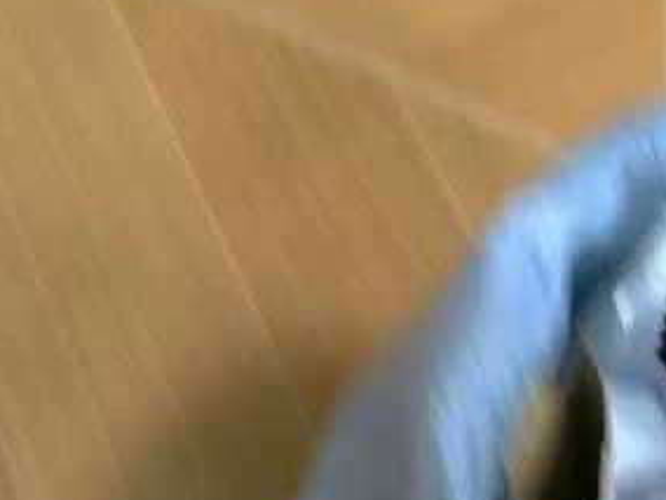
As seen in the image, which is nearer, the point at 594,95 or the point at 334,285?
the point at 334,285

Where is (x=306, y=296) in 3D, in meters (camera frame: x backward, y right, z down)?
(-0.439, -0.016, 0.020)

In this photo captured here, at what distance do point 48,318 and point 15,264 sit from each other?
1.20 inches

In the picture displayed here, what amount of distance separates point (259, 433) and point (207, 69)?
178 millimetres

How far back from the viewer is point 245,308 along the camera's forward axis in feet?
1.400

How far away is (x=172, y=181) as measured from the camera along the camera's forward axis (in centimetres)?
44.1

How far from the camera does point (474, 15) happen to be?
1.799 feet

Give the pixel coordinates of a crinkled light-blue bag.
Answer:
(437, 484)

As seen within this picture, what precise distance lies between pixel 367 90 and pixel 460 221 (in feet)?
0.289

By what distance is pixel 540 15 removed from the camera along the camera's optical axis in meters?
0.564

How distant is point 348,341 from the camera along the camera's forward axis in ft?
1.429

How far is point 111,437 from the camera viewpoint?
1.254ft

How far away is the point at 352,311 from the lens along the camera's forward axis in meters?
0.443

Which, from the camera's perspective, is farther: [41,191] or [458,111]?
[458,111]

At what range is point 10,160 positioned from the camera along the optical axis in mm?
419

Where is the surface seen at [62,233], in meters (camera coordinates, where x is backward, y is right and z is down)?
(-0.413, -0.152, -0.007)

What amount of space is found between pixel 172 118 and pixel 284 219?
8.3 cm
